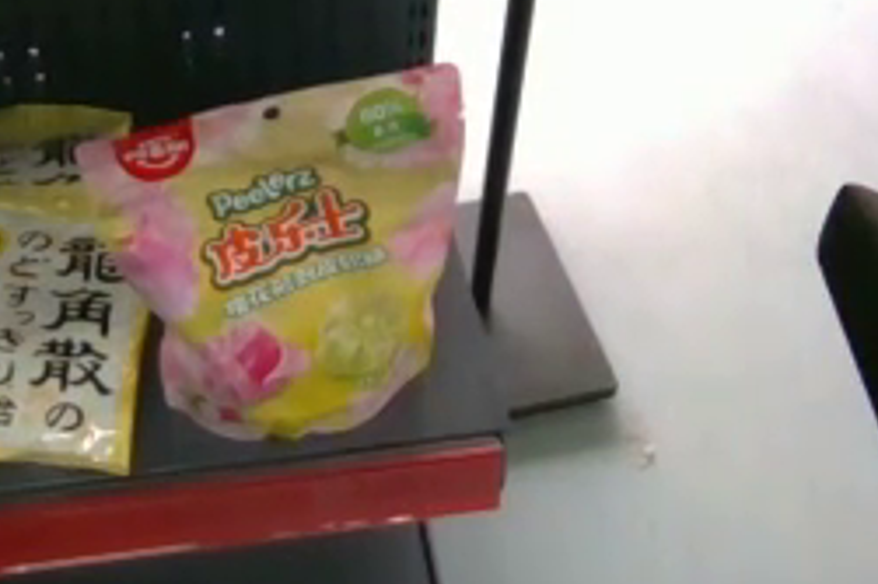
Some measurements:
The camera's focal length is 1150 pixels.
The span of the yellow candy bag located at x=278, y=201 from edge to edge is 15 centimeters.
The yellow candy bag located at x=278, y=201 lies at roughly 53 centimeters from the camera.
